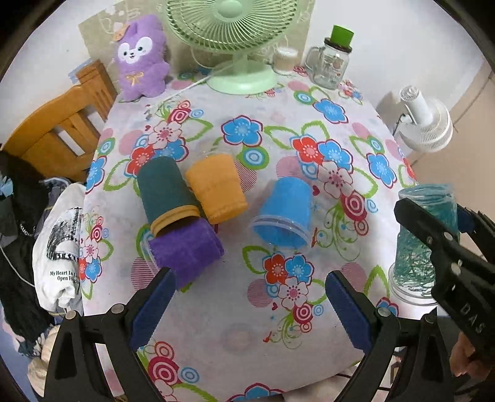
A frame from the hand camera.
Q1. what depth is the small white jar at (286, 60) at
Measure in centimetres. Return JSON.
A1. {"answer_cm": 36}

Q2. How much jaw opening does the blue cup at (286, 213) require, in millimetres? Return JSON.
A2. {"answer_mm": 60}

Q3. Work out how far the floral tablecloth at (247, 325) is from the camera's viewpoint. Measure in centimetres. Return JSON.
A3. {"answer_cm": 22}

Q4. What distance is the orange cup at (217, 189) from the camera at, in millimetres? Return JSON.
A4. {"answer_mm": 216}

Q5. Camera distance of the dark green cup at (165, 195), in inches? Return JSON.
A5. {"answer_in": 8}

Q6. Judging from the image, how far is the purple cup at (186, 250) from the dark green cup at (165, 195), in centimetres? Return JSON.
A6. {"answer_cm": 7}

